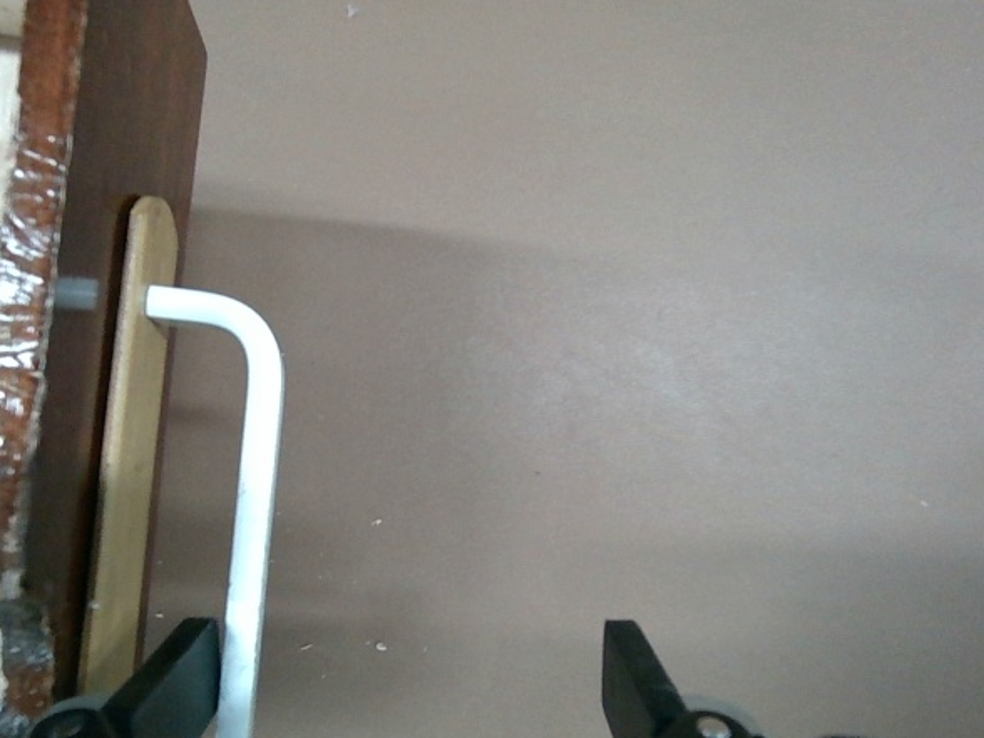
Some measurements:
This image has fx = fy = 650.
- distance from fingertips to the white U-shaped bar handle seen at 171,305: 10.2 cm.
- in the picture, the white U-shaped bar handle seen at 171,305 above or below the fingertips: Above.
